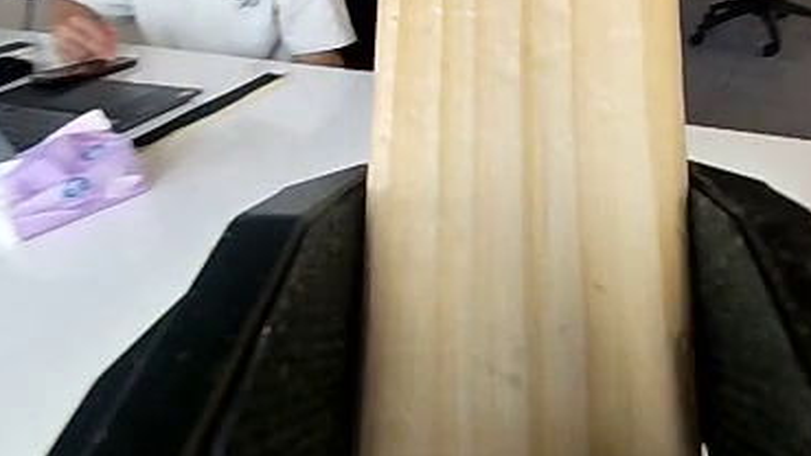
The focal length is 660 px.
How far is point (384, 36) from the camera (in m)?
0.090
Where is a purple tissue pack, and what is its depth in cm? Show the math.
Pixel: (82, 169)
Opposite edges: (46, 139), (84, 215)
Apparent span = √((84 - 46)² + (215 - 139)²) = 85 px
Real span ≈ 8.0 cm
Depth = focal length · real span / apparent span = 660 · 8.0 / 85 = 62.1 cm
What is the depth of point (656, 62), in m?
0.084
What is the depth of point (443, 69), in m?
0.086
